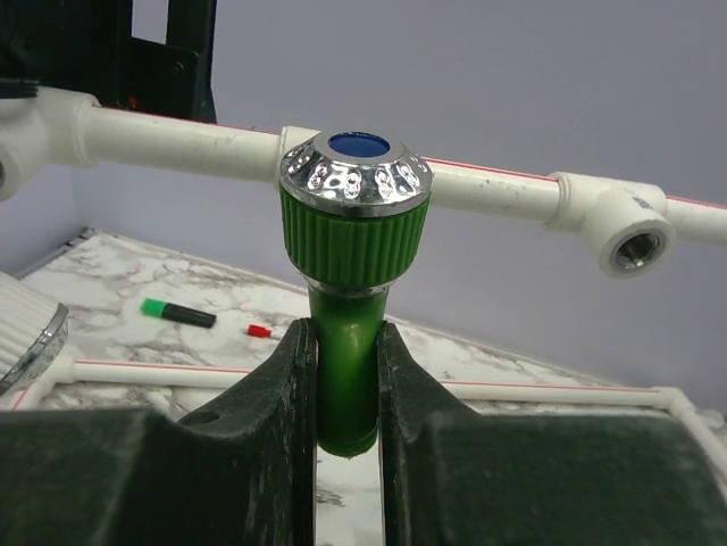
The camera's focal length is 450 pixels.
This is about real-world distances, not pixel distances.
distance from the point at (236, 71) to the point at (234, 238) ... 26.9 centimetres
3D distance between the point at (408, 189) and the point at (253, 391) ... 5.6 centimetres
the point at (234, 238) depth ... 76.0 centimetres
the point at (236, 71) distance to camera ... 60.8 centimetres
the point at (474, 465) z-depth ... 3.3 centimetres
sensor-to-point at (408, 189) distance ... 10.5 centimetres
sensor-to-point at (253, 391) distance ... 8.7 centimetres
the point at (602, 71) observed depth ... 50.5 centimetres
